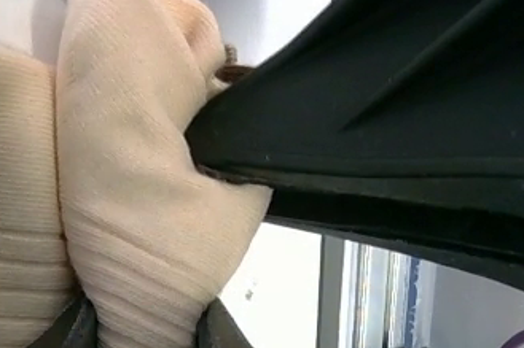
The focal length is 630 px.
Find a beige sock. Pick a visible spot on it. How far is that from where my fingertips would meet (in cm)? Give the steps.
Where the fingertips would meet: pixel (152, 307), depth ≈ 14.9 cm
Beige sock: pixel (160, 232), depth ≈ 12.8 cm
Ahead = object depth - fingertip depth = 12.8 - 14.9 = -2.1 cm
Right of the fingertips ≈ 0.2 cm
Down from the fingertips ≈ -1.8 cm
Straight-line distance = √(ahead² + right² + down²) = √((-2.1)² + 0.2² + (-1.8)²) = 2.8 cm
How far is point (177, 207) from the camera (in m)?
0.129
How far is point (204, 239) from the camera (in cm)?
13.1
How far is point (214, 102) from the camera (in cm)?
13.9
